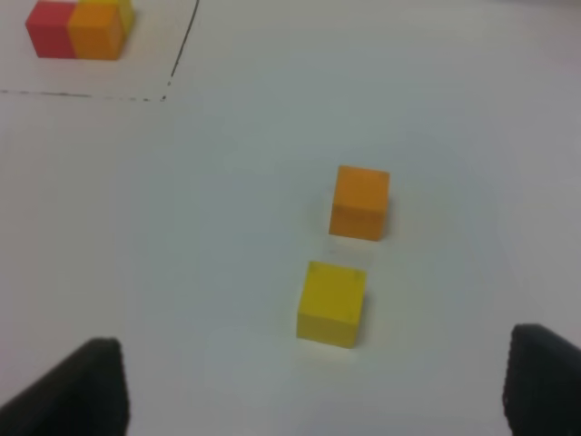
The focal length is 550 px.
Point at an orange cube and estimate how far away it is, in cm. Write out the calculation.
Position in the image: (359, 202)
Opposite edges: (355, 237), (365, 169)
Span in pixels = sqrt((365 - 355)^2 + (237 - 169)^2) = 69 px
True span: about 5.4 cm
Distance from the camera = focal length * true span / span in pixels = 550 * 5.4 / 69 = 43.0 cm
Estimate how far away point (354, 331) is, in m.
0.363
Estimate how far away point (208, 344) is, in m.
0.382
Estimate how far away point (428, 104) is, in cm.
55.2
